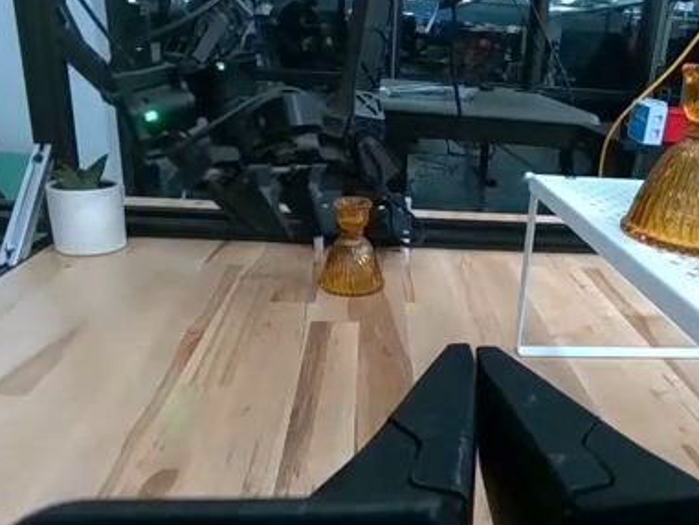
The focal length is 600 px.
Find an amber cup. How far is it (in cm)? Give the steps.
Position in the image: (351, 274)
Edges: (351, 197), (351, 294)
Span in the image = 294 − 197 = 97 px
Actual span ≈ 9.8 cm
Depth = focal length × actual span ÷ span in the image = 600 × 9.8 ÷ 97 = 60.6 cm
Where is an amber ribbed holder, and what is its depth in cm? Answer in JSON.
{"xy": [685, 208], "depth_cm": 30.4}
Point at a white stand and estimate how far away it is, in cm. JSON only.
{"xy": [547, 349], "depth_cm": 51.7}
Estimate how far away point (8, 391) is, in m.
0.408
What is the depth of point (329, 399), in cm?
42.6
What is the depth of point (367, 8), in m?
0.658
